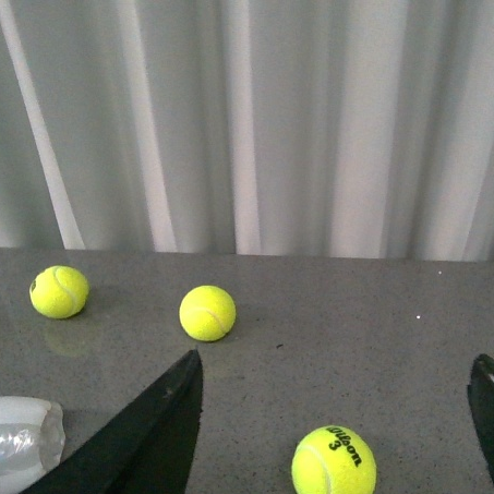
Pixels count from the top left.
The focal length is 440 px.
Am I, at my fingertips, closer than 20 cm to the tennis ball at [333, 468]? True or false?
False
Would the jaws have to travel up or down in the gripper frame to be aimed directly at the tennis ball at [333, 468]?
Down
